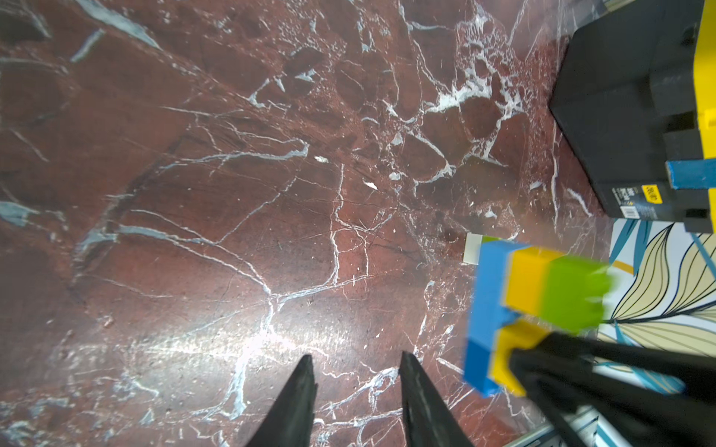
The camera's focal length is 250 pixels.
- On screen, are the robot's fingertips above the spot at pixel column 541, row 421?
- Yes.
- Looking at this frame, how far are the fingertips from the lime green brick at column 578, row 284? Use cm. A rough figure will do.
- About 13 cm.
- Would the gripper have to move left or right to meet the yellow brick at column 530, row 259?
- Right.
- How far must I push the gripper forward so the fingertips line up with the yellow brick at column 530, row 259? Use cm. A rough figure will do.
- About 6 cm.
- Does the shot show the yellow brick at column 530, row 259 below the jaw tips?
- No.
